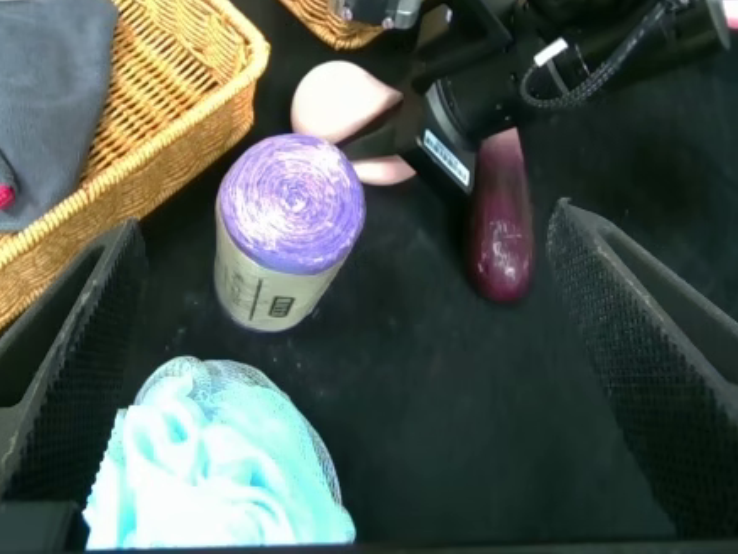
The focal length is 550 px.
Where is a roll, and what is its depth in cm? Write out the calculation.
Position in the image: (291, 196)
Edges: (216, 230), (359, 234)
Apparent span = √((359 − 216)² + (234 − 230)²) = 143 px
True span ≈ 6.1 cm
Distance from the camera = focal length × true span ÷ apparent span = 550 × 6.1 ÷ 143 = 23.5 cm
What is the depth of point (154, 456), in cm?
20.8
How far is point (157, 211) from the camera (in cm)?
33.5
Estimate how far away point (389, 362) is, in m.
0.33
